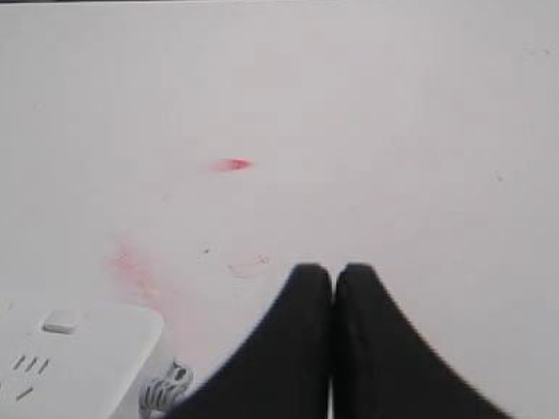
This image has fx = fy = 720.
To bring the jaws onto the power strip vertically in the wrist view, the gripper should travel 0.126 m down.
The power strip lies ahead of the gripper tips, along the gripper axis, by 0.158 m.
For the fingers to line up with the power strip, the hand should shift 0.134 m to the left.
